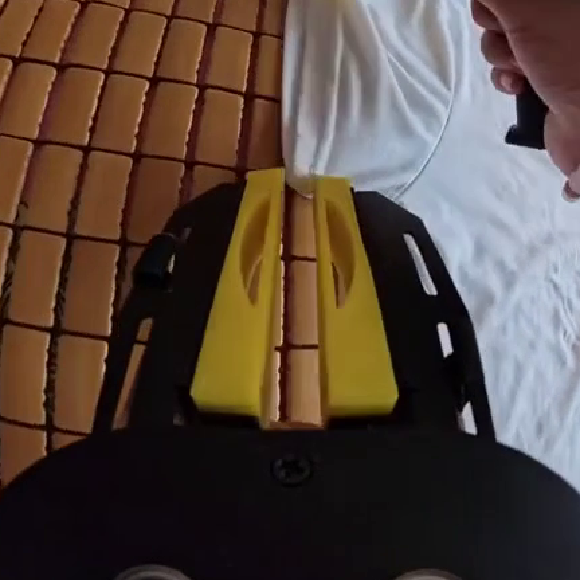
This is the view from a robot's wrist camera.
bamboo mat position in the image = (62, 79)
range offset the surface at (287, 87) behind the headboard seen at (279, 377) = Not in view.
